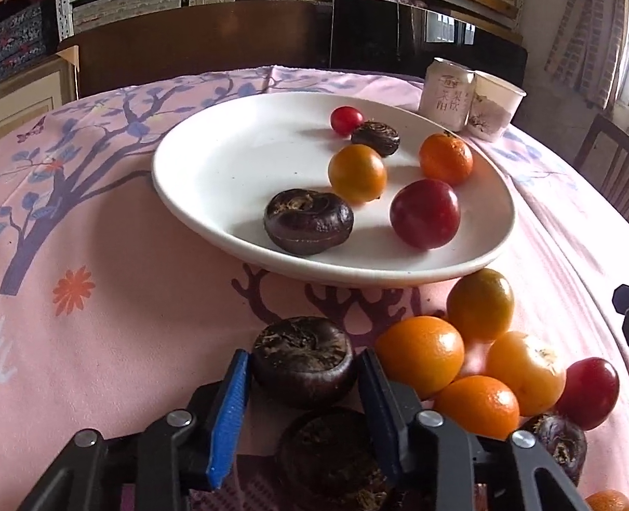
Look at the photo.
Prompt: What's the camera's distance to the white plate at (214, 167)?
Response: I'd estimate 0.224 metres.

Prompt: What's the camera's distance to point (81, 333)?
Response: I'd estimate 0.127 metres.

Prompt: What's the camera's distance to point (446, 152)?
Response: I'd estimate 0.224 metres.

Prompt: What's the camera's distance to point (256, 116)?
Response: I'd estimate 0.275 metres.

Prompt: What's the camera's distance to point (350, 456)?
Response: I'd estimate 0.087 metres.

